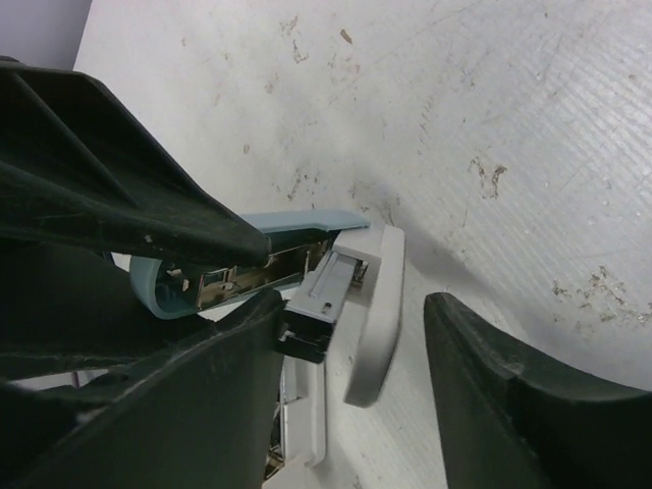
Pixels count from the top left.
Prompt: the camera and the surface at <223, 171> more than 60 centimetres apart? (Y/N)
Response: N

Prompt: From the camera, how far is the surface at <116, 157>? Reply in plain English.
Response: 13.5 centimetres.

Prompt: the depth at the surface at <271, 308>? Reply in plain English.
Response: Looks like 12.8 centimetres.

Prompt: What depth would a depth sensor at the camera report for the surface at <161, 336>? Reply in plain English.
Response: It's 13.6 centimetres away.

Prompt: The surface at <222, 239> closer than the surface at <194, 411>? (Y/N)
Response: N

